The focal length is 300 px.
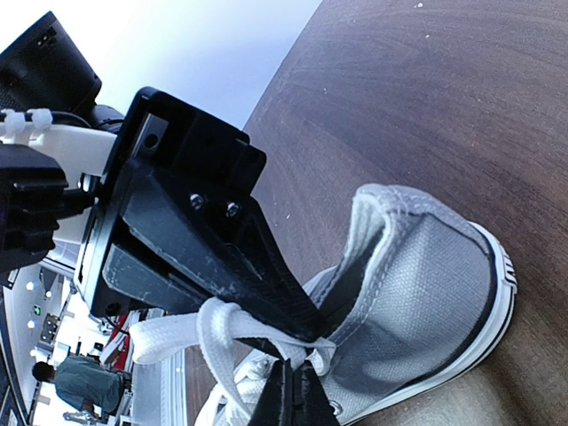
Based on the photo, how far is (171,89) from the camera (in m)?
0.561

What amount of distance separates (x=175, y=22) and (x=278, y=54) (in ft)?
0.736

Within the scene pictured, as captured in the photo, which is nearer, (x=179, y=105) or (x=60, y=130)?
(x=60, y=130)

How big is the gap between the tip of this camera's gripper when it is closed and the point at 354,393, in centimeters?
2.5

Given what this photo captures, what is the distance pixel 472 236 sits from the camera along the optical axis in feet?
0.269

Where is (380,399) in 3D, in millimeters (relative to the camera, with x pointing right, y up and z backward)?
(34, -70, -93)

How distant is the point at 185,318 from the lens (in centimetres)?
8.0

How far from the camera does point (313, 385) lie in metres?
0.073

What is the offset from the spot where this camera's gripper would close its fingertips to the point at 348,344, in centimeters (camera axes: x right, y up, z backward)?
(1.9, 0.9, -0.1)

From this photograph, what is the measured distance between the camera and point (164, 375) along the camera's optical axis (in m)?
0.454

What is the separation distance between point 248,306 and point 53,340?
3861mm

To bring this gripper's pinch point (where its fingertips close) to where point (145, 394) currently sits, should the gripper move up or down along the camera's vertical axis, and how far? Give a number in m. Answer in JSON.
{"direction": "down", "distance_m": 0.366}

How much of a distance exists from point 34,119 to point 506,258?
173 mm

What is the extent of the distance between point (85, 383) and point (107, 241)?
306.8 centimetres

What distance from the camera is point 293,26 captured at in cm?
53.7

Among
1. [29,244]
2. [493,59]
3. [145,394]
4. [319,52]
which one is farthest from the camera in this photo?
[145,394]

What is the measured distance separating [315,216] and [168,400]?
0.406 m

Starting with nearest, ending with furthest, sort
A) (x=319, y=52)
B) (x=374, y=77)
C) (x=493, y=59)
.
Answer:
(x=493, y=59)
(x=374, y=77)
(x=319, y=52)

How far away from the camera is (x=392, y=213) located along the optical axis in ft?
0.223

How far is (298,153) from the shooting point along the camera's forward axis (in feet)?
1.035

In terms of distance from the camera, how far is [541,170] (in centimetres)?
9.7

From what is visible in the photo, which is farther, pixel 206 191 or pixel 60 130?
pixel 206 191

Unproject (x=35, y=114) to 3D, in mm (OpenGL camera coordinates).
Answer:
(-85, 33, -72)

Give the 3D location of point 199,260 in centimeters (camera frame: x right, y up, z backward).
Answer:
(-2.7, -1.5, -8.9)

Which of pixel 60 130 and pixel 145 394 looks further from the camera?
pixel 145 394

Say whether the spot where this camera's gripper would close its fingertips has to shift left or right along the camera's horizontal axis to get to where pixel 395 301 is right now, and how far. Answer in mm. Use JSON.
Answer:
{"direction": "right", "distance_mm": 29}

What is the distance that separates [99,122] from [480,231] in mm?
191
